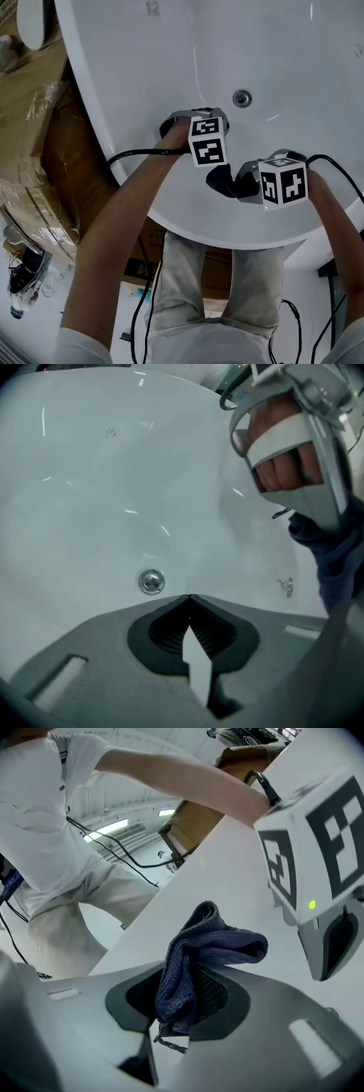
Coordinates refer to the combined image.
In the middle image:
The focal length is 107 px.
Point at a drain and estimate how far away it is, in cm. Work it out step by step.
Location: (150, 582)
Opposite edges: (137, 582), (164, 582)
Size in the image = 164 - 137 = 27 px
Real size ~ 7.3 cm
Distance = focal length * real size / size in the image = 107 * 7.3 / 27 = 28.9 cm
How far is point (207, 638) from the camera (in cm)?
8.0
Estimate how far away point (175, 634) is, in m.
0.082
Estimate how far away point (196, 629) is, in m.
0.097
